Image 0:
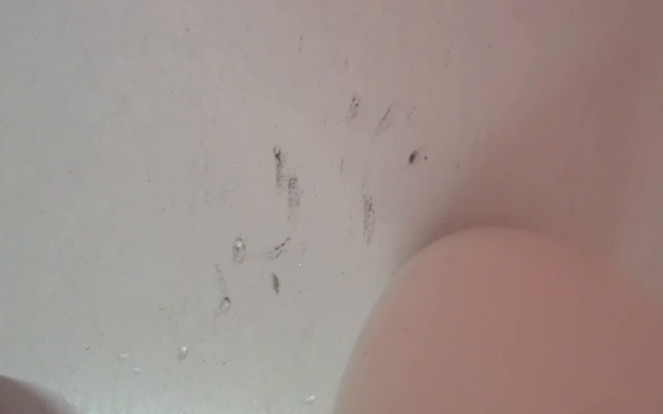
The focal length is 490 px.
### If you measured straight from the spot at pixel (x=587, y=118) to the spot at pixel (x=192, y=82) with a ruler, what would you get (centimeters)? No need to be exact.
I get 11 cm.

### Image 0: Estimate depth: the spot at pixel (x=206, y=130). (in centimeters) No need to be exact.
The depth is 15 cm.

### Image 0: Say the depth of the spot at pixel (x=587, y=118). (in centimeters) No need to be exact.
It's roughly 14 cm from the lens.

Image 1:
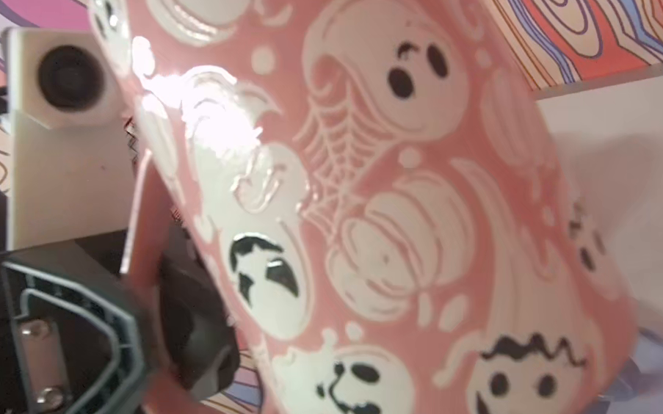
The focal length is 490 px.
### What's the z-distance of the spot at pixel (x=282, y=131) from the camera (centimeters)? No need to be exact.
It's about 8 cm away.

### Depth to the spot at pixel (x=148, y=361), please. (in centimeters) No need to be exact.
About 12 cm from the camera.

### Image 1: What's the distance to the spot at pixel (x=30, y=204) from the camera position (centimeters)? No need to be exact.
19 cm.

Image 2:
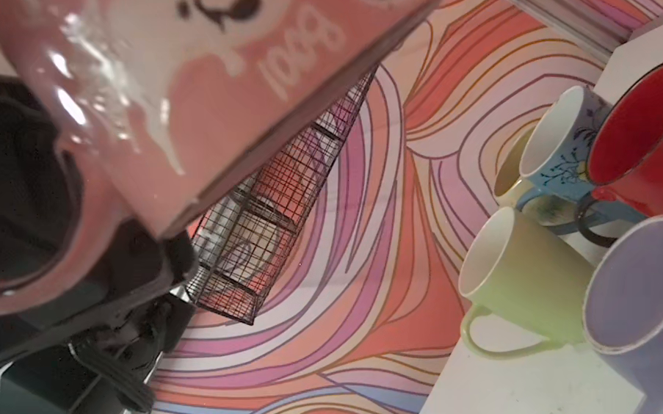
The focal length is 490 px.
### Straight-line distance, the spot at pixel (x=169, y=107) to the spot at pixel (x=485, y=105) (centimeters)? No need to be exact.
Straight line: 70 cm.

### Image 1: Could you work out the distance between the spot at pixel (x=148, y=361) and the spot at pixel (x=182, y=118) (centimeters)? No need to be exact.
My estimate is 6 cm.

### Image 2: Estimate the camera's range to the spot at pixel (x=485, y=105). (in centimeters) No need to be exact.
Depth: 72 cm.

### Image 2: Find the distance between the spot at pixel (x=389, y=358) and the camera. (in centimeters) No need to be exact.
The depth is 74 cm.

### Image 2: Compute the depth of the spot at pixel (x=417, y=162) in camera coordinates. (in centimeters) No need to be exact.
Roughly 73 cm from the viewpoint.

